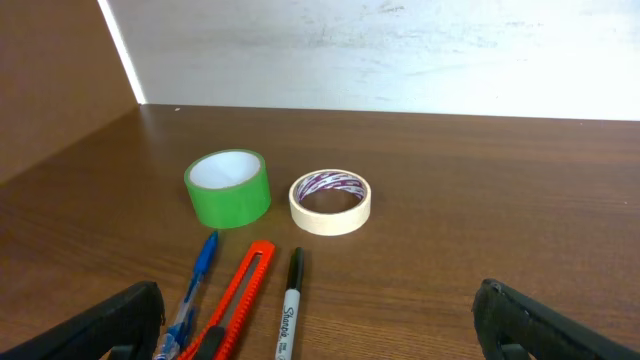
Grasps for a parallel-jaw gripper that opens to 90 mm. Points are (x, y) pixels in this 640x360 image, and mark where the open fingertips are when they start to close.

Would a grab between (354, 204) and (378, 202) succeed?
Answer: Yes

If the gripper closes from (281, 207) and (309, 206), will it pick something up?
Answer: Yes

